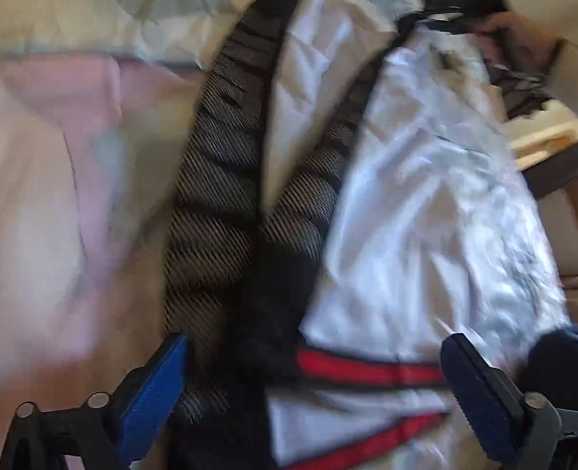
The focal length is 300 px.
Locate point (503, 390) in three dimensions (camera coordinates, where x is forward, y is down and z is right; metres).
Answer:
(0.061, 0.044, 0.060)

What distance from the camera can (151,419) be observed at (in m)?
0.072

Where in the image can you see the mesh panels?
(218, 177)

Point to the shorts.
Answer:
[419,206]

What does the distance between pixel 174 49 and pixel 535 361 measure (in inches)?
25.63

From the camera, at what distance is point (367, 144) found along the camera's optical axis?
0.902 ft

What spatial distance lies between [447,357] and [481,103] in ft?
2.675

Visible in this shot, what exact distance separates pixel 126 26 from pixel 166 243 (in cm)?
17.2

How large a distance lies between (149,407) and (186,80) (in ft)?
0.628

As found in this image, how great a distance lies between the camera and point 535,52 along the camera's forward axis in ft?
0.828

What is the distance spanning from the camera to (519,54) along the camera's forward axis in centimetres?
27.5

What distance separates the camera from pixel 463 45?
0.685 metres

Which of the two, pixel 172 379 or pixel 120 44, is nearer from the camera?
pixel 172 379

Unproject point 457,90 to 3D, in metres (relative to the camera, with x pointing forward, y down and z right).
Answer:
(0.598, -0.365, 0.404)

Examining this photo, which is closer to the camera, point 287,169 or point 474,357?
point 474,357

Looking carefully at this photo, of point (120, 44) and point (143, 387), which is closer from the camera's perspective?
point (143, 387)

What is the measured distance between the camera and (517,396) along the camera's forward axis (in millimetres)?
56

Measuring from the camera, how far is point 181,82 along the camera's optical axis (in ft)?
0.581

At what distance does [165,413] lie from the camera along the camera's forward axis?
0.266ft

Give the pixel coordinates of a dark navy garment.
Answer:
(572, 369)
